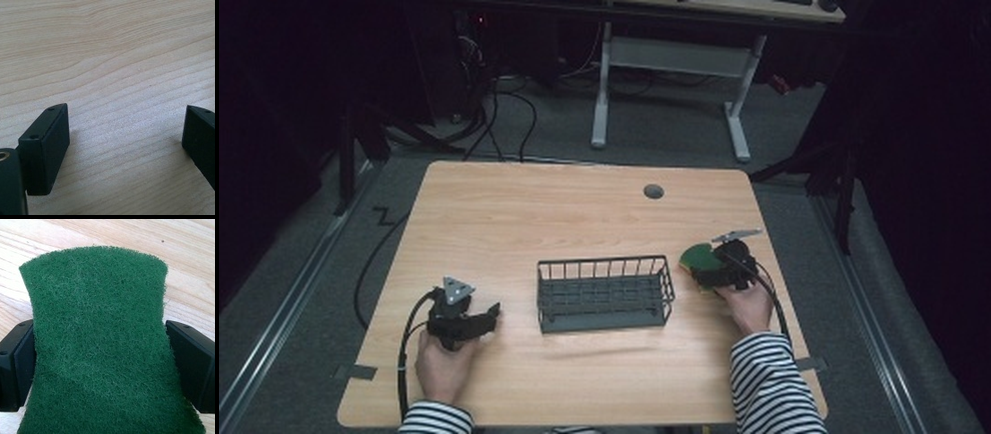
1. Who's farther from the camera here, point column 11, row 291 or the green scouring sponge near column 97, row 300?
Point column 11, row 291.
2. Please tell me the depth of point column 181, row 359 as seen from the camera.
Around 0.084 meters.
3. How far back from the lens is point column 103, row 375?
Around 0.076 meters.
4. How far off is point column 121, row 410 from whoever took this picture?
Around 0.073 meters.
